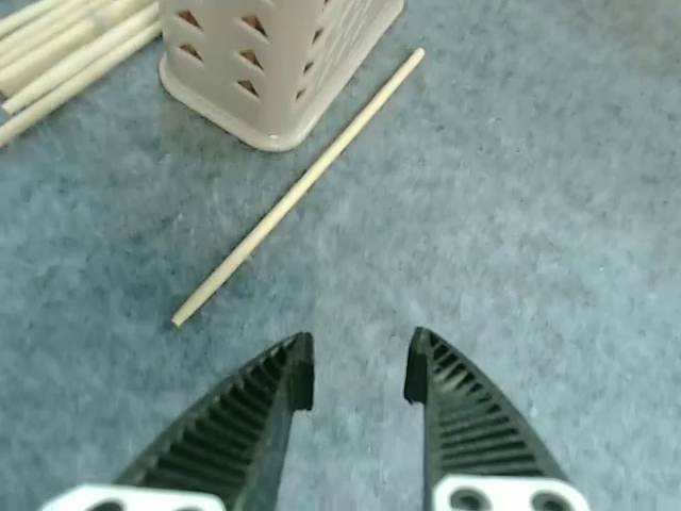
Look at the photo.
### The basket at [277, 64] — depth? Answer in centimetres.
17.3 centimetres.

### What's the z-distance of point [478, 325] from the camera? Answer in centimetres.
21.2 centimetres.

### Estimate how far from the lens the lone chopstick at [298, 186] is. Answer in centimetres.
21.0 centimetres.

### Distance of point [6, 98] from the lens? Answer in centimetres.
19.6 centimetres.

